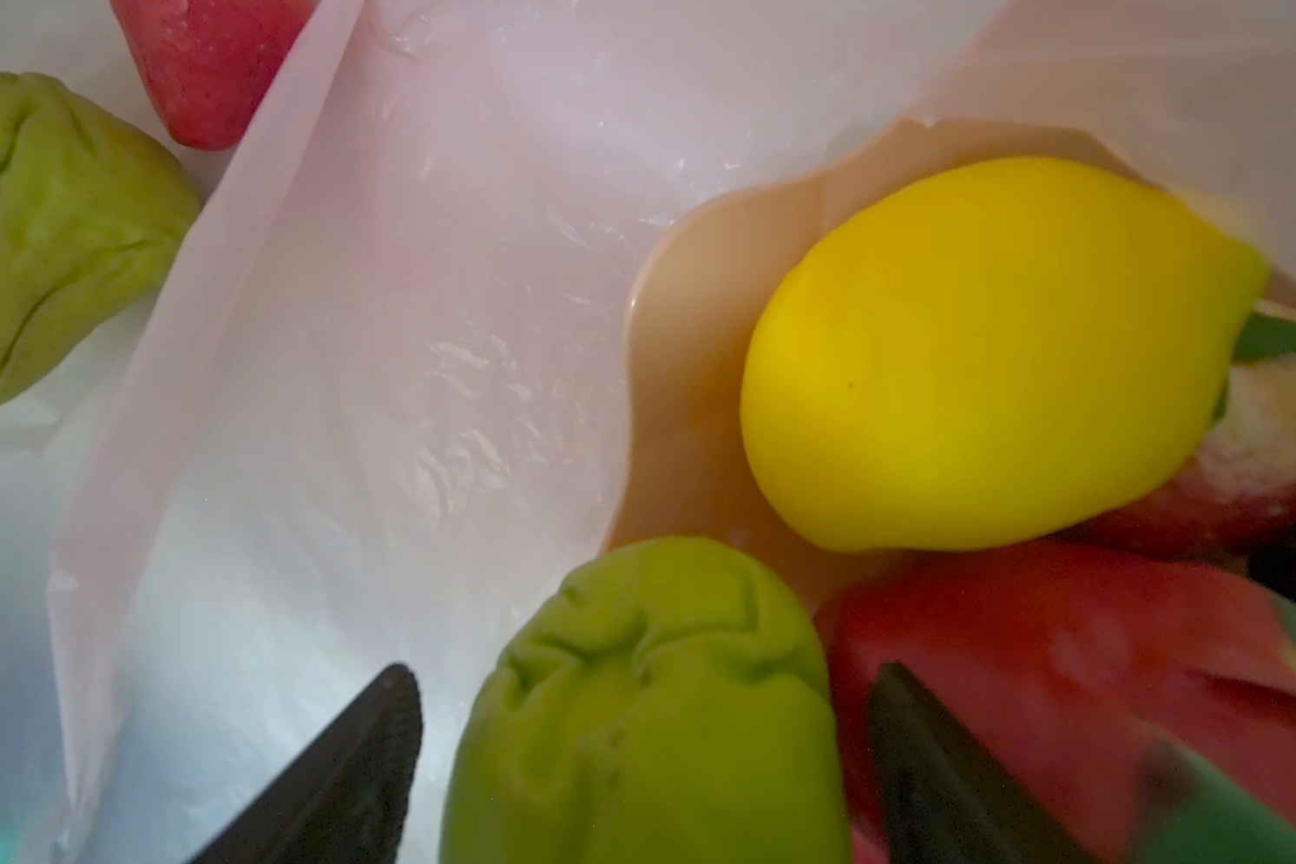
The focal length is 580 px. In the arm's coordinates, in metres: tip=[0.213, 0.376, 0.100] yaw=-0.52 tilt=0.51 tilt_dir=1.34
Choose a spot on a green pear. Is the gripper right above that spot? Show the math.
Green pear: at (648, 758)
Spot straight below the gripper: (632, 698)
Gap right in the image ≈ 0.005 m
Gap up in the image ≈ 0.003 m
Image right, in the arm's axes = (cos(yaw), sin(yaw)) = (cos(-0.52), sin(-0.52)) = (0.868, -0.497)
Image up, in the arm's axes = (-sin(yaw), cos(yaw)) = (0.497, 0.868)
Move = gap right × image right + gap up × image up = 0.005 × (0.868, -0.497) + 0.003 × (0.497, 0.868) = (0.006, 0.000) m
New position = tip + move = (0.213, 0.376) + (0.006, 0.000) = (0.219, 0.376) m
Distance to move = √(0.006² + 0.000²) = 0.006 m
Lined up (within 0.02 m)? 0.006 < 0.02, so yes
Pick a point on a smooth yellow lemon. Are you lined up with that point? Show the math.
Smooth yellow lemon: at (983, 354)
Spot straight below the gripper: (632, 698)
Gap right in the image ≈ 0.057 m
Gap up in the image ≈ 0.052 m
Image right, in the arm's axes = (cos(yaw), sin(yaw)) = (cos(-0.52), sin(-0.52)) = (0.868, -0.497)
Image up, in the arm's axes = (-sin(yaw), cos(yaw)) = (0.497, 0.868)
Move = gap right × image right + gap up × image up = 0.057 × (0.868, -0.497) + 0.052 × (0.497, 0.868) = (0.075, 0.017) m
New position = tip + move = (0.213, 0.376) + (0.075, 0.017) = (0.288, 0.393) m
Distance to move = √(0.075² + 0.017²) = 0.077 m
Lined up (within 0.02 m)? 0.077 ≥ 0.02, so no
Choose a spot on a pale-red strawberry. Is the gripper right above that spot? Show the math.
Pale-red strawberry: at (1278, 437)
Spot straight below the gripper: (632, 698)
Gap right in the image ≈ 0.116 m
Gap up in the image ≈ 0.037 m
Image right, in the arm's axes = (cos(yaw), sin(yaw)) = (cos(-0.52), sin(-0.52)) = (0.868, -0.497)
Image up, in the arm's axes = (-sin(yaw), cos(yaw)) = (0.497, 0.868)
Move = gap right × image right + gap up × image up = 0.116 × (0.868, -0.497) + 0.037 × (0.497, 0.868) = (0.119, -0.026) m
New position = tip + move = (0.213, 0.376) + (0.119, -0.026) = (0.332, 0.350) m
Distance to move = √(0.119² + (-0.026)²) = 0.122 m
Lined up (within 0.02 m)? 0.122 ≥ 0.02, so no
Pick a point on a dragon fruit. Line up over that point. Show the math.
Dragon fruit: at (1056, 632)
Spot straight below the gripper: (632, 698)
Gap right in the image ≈ 0.069 m
Gap up in the image ≈ 0.008 m
Image right, in the arm's axes = (cos(yaw), sin(yaw)) = (cos(-0.52), sin(-0.52)) = (0.868, -0.497)
Image up, in the arm's axes = (-sin(yaw), cos(yaw)) = (0.497, 0.868)
Move = gap right × image right + gap up × image up = 0.069 × (0.868, -0.497) + 0.008 × (0.497, 0.868) = (0.064, -0.027) m
New position = tip + move = (0.213, 0.376) + (0.064, -0.027) = (0.277, 0.349) m
Distance to move = √(0.064² + (-0.027)²) = 0.069 m
Lined up already (within 0.02 m)? 0.069 ≥ 0.02, so no
